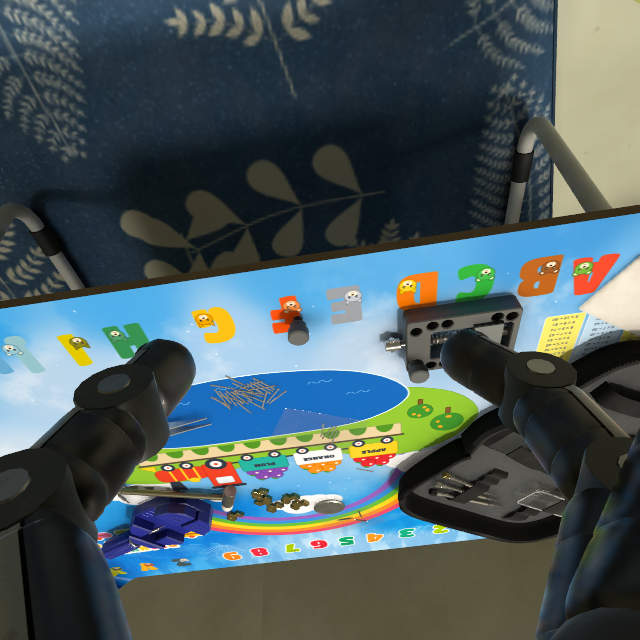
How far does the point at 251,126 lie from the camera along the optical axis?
1.428 feet

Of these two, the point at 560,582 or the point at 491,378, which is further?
the point at 491,378

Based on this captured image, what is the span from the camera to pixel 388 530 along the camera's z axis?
1.509ft

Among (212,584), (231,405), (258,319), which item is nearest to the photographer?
(258,319)

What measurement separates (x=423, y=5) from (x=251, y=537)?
521 millimetres

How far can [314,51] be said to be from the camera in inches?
15.51

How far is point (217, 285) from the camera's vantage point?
22.8 centimetres

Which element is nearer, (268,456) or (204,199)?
(268,456)

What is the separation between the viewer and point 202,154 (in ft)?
1.481

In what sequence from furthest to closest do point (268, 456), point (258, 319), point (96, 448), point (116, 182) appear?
point (116, 182) → point (268, 456) → point (258, 319) → point (96, 448)

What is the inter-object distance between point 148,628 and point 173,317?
712 mm

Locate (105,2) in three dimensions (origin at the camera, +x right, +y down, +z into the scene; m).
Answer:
(-0.176, -0.260, 0.362)

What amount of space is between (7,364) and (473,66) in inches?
17.49

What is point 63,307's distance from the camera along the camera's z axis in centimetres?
23.2

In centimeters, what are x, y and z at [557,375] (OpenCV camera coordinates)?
(5.7, 1.3, 10.6)

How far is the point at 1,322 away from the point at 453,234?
9.59 inches

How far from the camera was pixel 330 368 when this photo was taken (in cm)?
27.8

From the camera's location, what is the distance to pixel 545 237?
8.62 inches

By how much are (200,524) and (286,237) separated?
0.316 metres

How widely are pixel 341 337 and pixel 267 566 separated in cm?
64.8

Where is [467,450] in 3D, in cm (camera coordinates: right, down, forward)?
(10.9, 9.6, 32.5)

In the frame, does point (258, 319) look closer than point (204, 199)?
Yes

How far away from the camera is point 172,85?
1.333 ft
